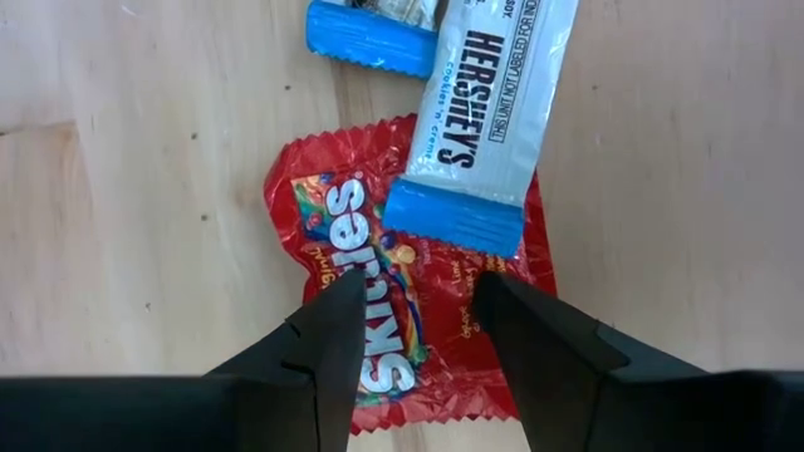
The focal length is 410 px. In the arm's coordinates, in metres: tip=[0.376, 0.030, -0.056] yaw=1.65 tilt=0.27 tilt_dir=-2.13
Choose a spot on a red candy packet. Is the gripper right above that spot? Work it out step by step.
Red candy packet: pixel (431, 374)
Spot straight below the gripper: (439, 292)
Gap right in the picture ≈ -0.001 m
Gap up in the picture ≈ -0.022 m
Picture right, in the arm's axes = (cos(yaw), sin(yaw)) = (cos(1.65), sin(1.65)) = (-0.079, 0.997)
Picture up, in the arm's axes = (-sin(yaw), cos(yaw)) = (-0.997, -0.079)
Move = gap right · picture right + gap up · picture up = -0.001 · (-0.079, 0.997) + (-0.022) · (-0.997, -0.079) = (0.022, 0.001) m
Goal = tip + move = (0.376, 0.030) + (0.022, 0.001) = (0.398, 0.031) m
Length of the move = √(0.022² + 0.001²) = 0.022 m
Lined up (within 0.02 m)? 0.022 ≥ 0.02, so no
